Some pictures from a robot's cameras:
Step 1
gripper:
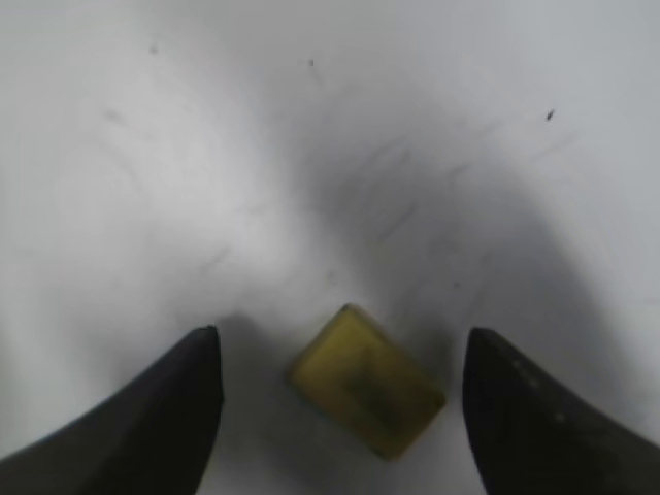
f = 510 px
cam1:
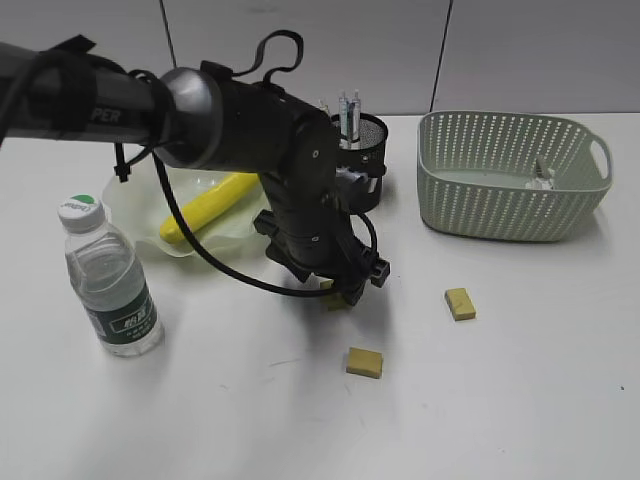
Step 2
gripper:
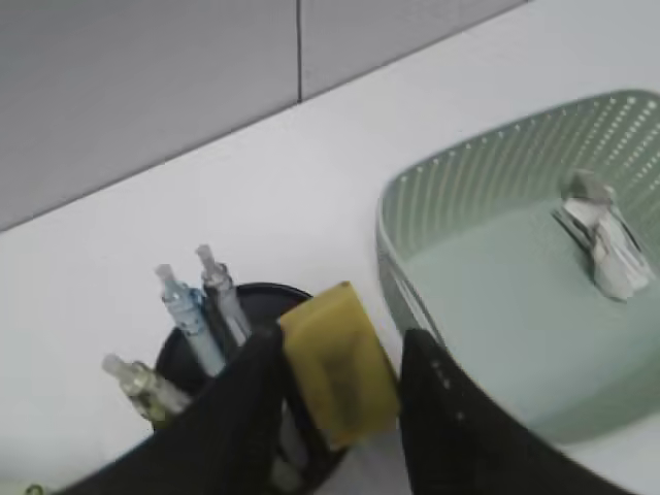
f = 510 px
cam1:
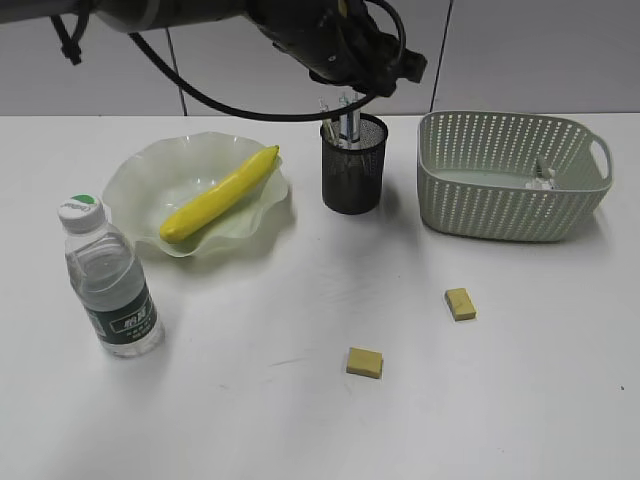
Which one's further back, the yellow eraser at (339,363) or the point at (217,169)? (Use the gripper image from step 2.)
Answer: The point at (217,169).
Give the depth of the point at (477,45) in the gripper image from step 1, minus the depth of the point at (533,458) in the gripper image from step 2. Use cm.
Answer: 5.3 centimetres.
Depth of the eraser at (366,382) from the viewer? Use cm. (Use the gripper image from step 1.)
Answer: 11.9 centimetres.
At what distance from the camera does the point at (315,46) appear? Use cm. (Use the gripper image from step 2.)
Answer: 37.2 centimetres.
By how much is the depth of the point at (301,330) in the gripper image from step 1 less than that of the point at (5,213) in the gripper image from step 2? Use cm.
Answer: 19.7 centimetres.
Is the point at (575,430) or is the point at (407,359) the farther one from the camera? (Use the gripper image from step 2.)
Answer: The point at (575,430).
